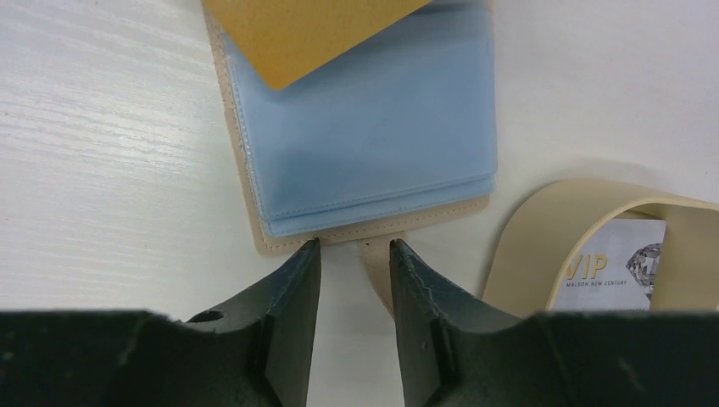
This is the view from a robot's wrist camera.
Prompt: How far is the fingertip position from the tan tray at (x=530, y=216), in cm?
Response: about 7.8 cm

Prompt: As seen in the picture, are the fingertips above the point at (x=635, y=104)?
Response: no

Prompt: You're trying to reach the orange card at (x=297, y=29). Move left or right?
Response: left

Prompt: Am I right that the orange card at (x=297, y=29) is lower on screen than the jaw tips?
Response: no

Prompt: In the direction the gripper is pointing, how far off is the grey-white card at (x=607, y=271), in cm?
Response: about 0.5 cm

